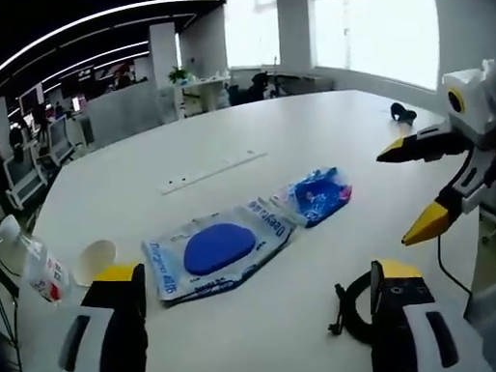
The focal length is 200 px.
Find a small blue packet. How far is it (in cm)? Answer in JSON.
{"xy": [314, 197], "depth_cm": 35.9}
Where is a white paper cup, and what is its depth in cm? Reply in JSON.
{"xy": [97, 255], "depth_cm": 19.6}
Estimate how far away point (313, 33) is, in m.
2.177
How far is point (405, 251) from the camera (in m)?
0.241
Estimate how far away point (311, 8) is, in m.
1.967
